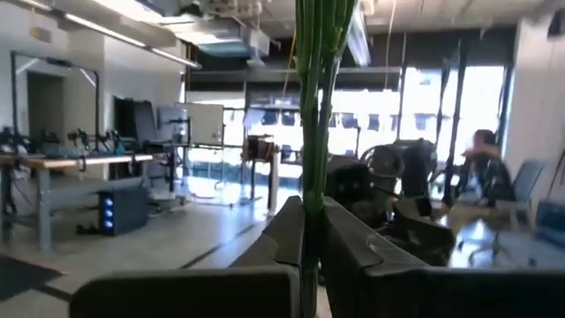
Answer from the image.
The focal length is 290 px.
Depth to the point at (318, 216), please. 93 millimeters
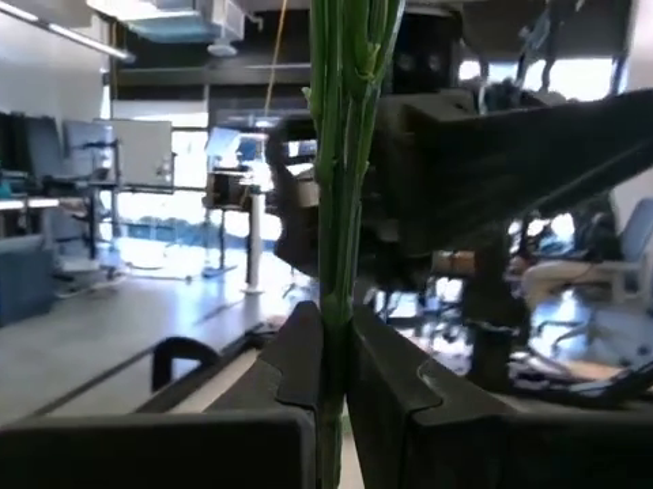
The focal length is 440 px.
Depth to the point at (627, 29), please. 4154 millimeters
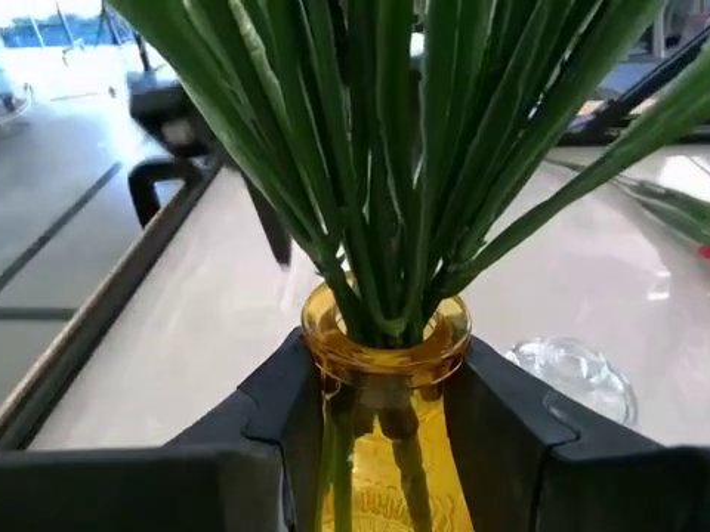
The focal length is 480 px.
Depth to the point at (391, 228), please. 79 millimeters
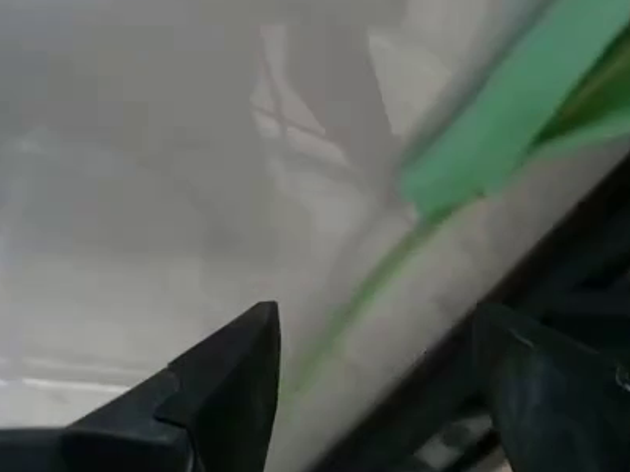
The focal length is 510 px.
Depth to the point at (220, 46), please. 104 millimeters
